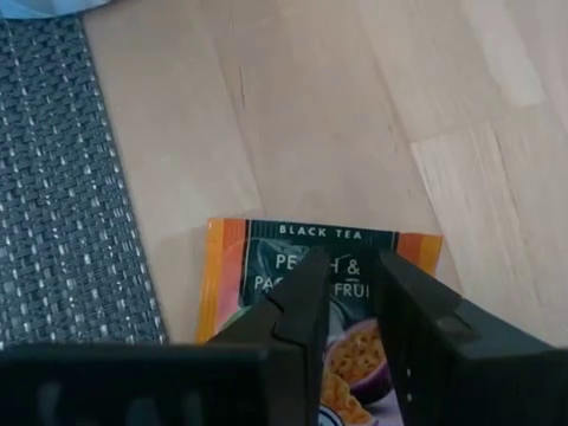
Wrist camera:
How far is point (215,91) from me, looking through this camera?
0.108 metres
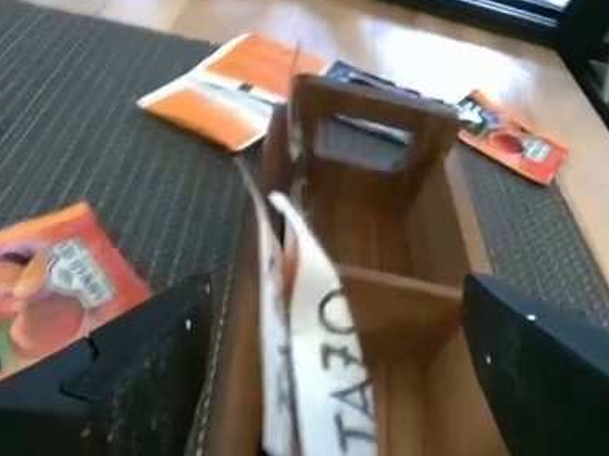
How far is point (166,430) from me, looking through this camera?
0.079 metres
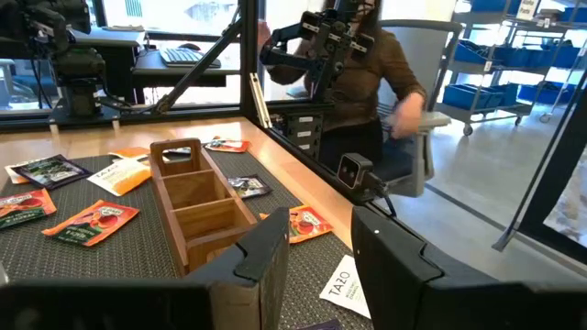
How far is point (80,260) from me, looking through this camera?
0.298 metres
